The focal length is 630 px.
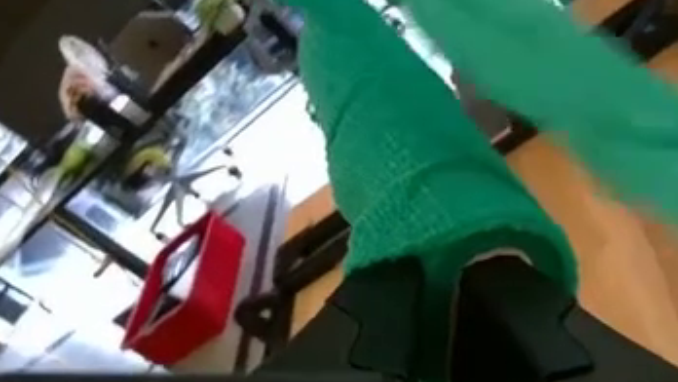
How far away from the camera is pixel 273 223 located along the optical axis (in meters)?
0.82

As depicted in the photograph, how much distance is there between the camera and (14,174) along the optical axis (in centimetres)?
365.6

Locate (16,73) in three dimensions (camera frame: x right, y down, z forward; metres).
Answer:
(-1.833, -0.673, 3.576)

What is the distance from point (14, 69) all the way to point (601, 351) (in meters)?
4.03

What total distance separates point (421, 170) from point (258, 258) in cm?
70.3

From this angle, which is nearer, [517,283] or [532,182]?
[517,283]

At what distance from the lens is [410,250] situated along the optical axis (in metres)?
0.09

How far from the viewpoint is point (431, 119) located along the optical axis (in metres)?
0.11

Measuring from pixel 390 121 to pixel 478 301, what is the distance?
0.04 meters

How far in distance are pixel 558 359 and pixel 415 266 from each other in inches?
1.13

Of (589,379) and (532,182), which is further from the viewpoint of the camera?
(532,182)

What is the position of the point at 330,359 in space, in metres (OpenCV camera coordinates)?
(-0.001, 0.016, 0.063)

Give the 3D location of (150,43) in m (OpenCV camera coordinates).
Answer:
(-0.630, -0.495, 2.097)

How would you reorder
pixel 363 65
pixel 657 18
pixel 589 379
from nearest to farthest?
pixel 589 379 → pixel 363 65 → pixel 657 18

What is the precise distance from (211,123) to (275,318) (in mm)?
2865

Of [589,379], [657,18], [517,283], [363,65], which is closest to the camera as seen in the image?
[589,379]

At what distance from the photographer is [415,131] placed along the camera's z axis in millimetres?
108

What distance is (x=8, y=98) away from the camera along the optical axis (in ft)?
11.98

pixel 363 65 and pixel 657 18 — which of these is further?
pixel 657 18

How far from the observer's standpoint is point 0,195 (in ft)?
12.64

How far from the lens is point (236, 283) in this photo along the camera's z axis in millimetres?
809

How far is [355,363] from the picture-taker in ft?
0.20
